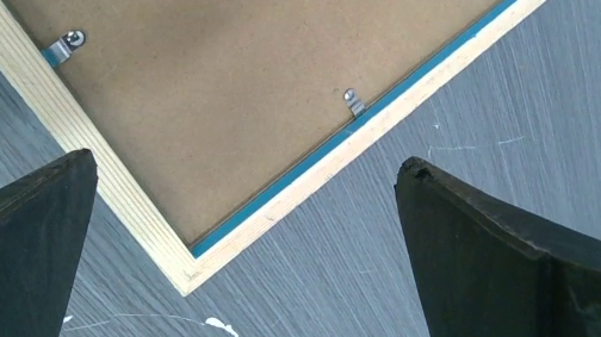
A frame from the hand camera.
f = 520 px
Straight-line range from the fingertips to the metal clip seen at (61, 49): 10.3cm.
